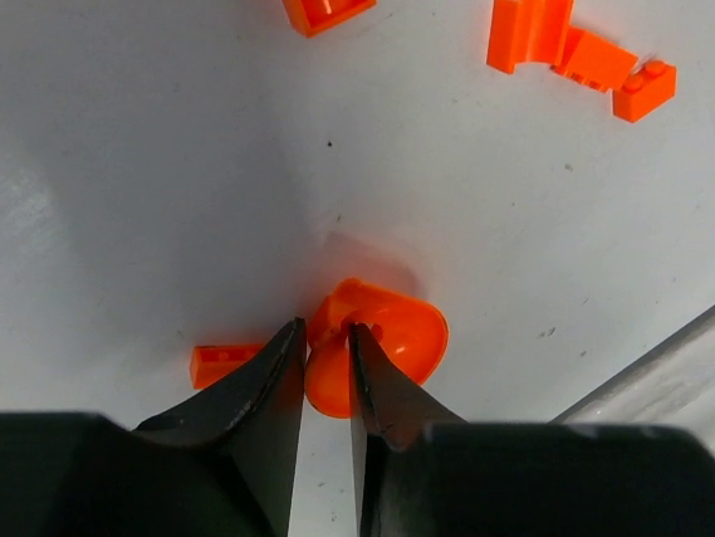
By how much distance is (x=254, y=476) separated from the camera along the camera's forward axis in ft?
0.22

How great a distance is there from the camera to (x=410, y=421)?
77 mm

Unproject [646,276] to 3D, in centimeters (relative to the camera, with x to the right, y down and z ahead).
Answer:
(13.0, 0.3, 22.3)

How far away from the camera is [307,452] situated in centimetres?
19.4

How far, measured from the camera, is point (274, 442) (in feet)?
0.29

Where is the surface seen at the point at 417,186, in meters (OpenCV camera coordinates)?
(0.017, -0.023, 0.138)

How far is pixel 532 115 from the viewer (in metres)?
0.14

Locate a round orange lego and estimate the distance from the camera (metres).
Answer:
(391, 333), 0.149 metres

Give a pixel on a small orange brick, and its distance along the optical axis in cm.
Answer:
(221,362), 13.9 cm

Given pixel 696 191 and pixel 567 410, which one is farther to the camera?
pixel 567 410

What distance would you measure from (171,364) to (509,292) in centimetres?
12.1

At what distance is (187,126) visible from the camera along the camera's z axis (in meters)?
0.10

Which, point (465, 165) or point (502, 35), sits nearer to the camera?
point (502, 35)

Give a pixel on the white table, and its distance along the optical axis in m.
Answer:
(96, 157), 0.099 m

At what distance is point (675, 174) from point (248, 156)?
163 millimetres

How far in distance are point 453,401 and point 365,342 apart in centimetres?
11.2

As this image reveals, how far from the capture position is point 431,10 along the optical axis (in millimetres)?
111

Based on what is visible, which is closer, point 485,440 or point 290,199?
point 485,440

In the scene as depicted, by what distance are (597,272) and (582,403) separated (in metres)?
0.11

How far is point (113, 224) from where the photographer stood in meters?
0.11
